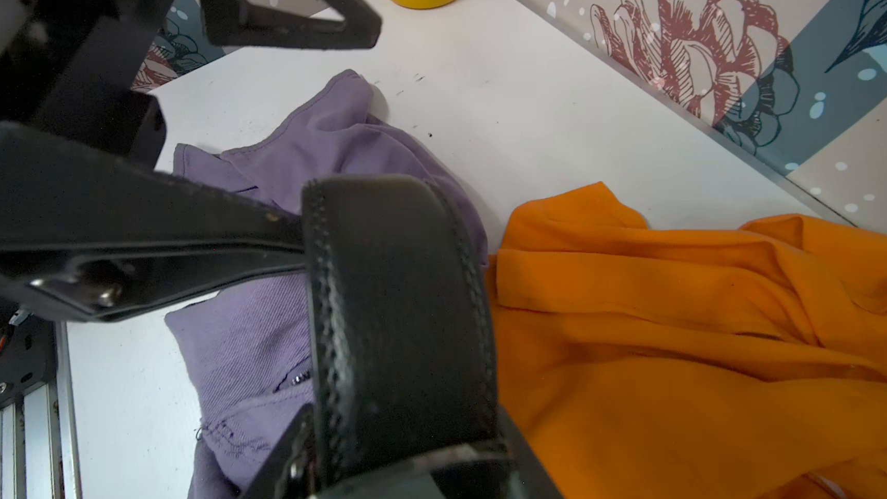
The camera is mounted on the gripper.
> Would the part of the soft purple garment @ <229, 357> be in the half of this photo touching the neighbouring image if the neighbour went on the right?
no
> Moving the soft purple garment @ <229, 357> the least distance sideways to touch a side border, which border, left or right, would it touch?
left
